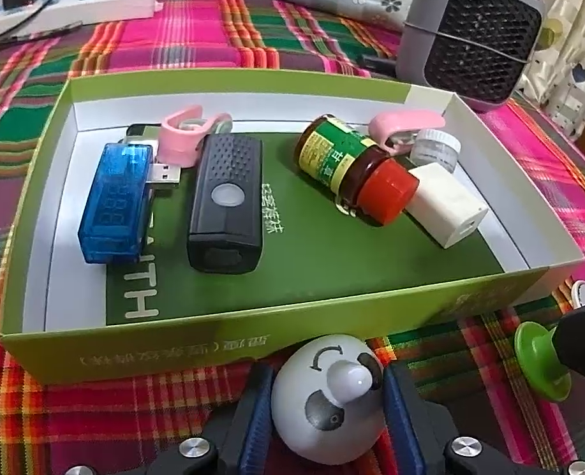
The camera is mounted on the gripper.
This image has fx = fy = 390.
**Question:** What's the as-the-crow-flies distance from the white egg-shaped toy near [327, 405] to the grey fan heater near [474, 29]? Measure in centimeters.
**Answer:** about 28.3 centimeters

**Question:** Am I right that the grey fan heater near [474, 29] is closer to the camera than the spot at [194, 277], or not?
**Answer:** no

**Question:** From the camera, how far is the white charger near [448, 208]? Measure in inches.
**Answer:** about 6.9 inches

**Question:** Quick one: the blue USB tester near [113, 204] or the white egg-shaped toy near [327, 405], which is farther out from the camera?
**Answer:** the blue USB tester

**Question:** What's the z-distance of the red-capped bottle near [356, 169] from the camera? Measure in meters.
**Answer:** about 0.170 meters

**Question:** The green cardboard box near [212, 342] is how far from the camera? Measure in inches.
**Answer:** about 4.4 inches

